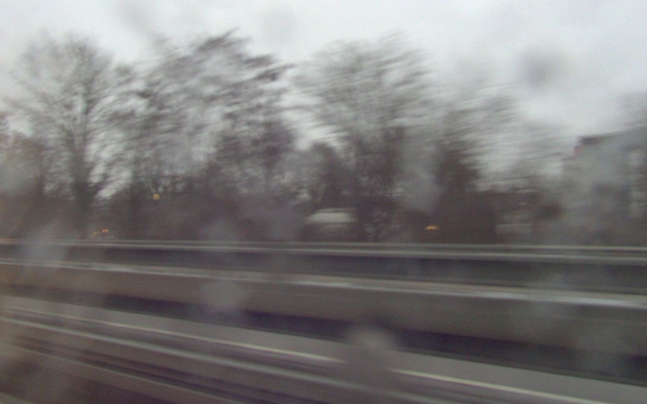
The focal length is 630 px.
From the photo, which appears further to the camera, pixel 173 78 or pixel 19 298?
pixel 19 298

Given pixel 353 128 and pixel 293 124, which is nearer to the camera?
pixel 353 128

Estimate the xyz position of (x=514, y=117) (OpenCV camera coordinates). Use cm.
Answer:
(639, -277, 2203)

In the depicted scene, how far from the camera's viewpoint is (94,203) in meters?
34.9

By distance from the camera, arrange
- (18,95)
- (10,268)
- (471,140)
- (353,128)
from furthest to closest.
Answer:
(18,95), (353,128), (471,140), (10,268)

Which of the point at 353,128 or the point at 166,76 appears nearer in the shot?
the point at 166,76

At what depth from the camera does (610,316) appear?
2.42 metres

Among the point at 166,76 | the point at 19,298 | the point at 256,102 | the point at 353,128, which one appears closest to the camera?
the point at 166,76

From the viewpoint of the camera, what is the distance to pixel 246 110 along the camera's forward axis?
2859 cm

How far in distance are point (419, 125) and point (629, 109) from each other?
68.5 ft

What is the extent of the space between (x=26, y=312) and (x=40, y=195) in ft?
102

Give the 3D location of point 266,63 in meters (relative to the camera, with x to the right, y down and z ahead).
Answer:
(-0.19, -0.44, 2.05)

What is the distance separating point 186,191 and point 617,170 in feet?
79.3

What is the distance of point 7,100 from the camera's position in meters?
32.1

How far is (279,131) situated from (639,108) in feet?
67.4

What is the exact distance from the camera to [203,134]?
95.1 ft

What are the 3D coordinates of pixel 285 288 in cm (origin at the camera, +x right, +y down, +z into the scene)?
(-30, 65, 483)

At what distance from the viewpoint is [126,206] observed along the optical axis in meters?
32.6

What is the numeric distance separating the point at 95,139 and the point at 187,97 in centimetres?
617

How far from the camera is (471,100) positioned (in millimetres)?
21325

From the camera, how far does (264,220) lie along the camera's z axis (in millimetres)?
25482

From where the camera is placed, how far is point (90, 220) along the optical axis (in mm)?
34308

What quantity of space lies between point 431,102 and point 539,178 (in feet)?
14.7
